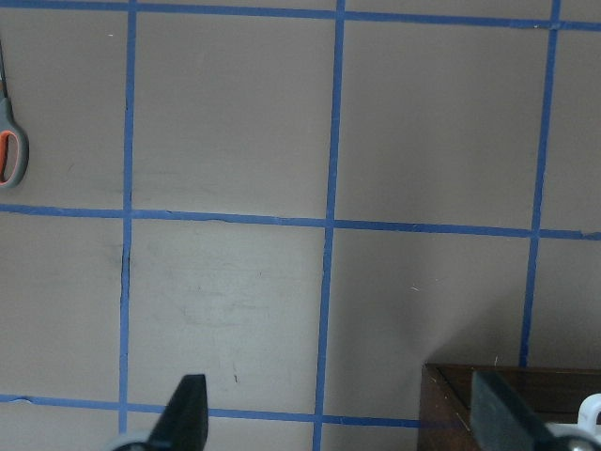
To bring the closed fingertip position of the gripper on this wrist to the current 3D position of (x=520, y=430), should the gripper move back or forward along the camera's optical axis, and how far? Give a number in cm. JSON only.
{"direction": "back", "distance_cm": 4.7}

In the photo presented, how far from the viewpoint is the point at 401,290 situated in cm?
51.6

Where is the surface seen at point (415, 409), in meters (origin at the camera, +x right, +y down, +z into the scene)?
(0.134, 0.224, 0.526)

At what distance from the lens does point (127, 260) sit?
20.55 inches

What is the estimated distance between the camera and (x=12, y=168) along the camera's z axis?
1.698ft

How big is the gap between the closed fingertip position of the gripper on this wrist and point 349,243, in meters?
0.358

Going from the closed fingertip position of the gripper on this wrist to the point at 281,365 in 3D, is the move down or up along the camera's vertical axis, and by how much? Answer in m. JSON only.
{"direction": "down", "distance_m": 0.111}

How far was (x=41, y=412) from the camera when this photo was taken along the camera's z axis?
53.7 cm

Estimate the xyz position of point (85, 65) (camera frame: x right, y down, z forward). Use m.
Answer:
(-0.256, -0.187, 0.508)

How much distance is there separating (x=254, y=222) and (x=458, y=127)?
0.262 metres

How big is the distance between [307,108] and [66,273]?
13.83 inches

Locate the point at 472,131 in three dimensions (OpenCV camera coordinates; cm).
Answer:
(19.5, -10.8, 50.3)

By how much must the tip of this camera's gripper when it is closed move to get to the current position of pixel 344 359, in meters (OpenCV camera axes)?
(0.036, 0.104, 0.363)

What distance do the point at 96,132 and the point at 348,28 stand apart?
31.9cm

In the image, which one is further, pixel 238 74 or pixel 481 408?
pixel 238 74

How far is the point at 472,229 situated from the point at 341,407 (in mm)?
265

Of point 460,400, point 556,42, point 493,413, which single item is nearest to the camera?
point 493,413

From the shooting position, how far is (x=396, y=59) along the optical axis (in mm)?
499

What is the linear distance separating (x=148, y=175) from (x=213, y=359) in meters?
0.235

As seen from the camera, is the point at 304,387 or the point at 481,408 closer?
the point at 481,408

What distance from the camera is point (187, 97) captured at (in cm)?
50.8

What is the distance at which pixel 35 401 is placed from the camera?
0.536m

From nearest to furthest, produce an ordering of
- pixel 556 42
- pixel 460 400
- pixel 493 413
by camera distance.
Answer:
1. pixel 493 413
2. pixel 460 400
3. pixel 556 42

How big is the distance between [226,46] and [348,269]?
296 mm

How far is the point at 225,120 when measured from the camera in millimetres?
508

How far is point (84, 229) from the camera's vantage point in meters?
0.520

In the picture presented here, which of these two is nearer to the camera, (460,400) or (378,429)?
(460,400)
